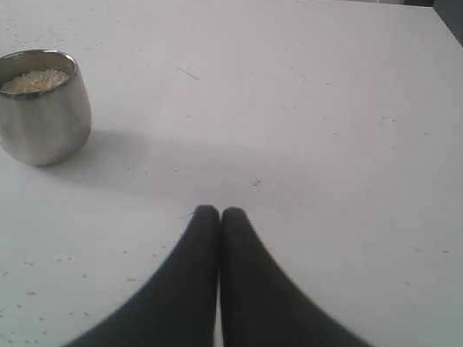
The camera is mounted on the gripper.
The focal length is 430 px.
Could you estimate how far the small steel cup at (41, 128) is from the fingertips of the gripper, in inches? Number only.
Answer: 9.6
